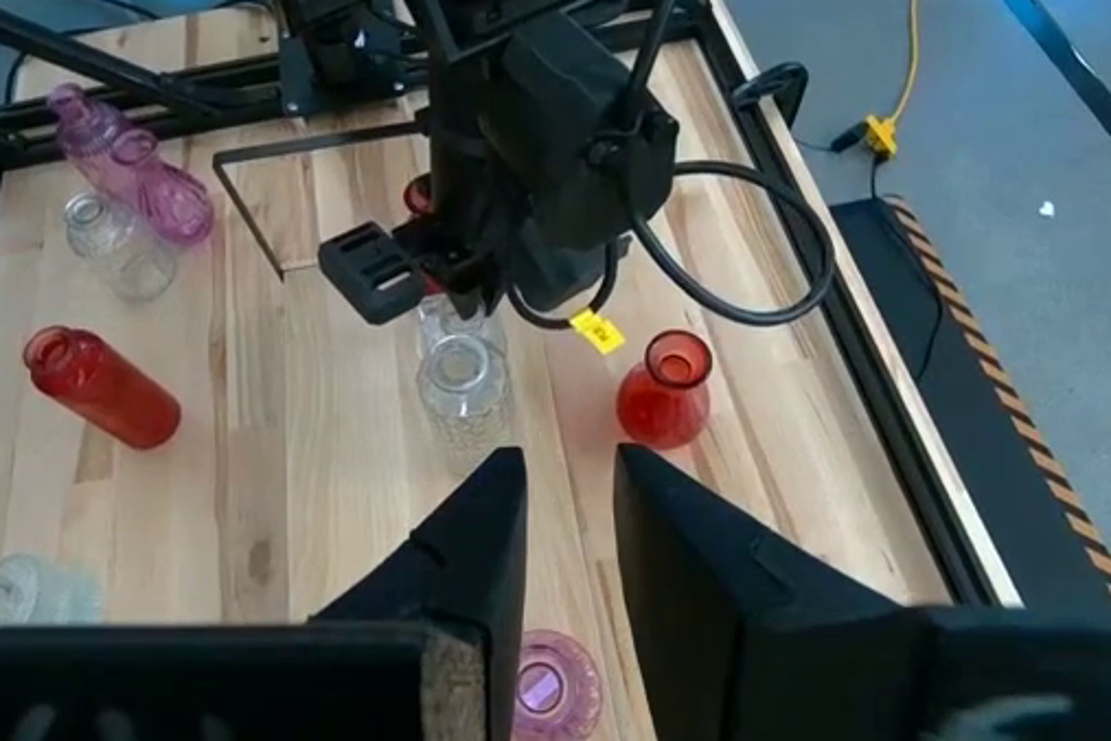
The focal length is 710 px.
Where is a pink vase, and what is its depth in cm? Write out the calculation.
Position in the image: (169, 198)
Edge pixels: (140, 209), (179, 170)
Size in the image = sqrt((179 - 140)^2 + (209 - 170)^2) = 55 px
True size: about 4.7 cm
Depth = focal length * true size / size in the image = 710 * 4.7 / 55 = 60.7 cm
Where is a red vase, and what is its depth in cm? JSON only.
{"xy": [660, 400], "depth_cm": 48.0}
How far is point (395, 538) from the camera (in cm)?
48.4
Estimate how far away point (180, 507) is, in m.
0.548
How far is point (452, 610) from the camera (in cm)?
6.0
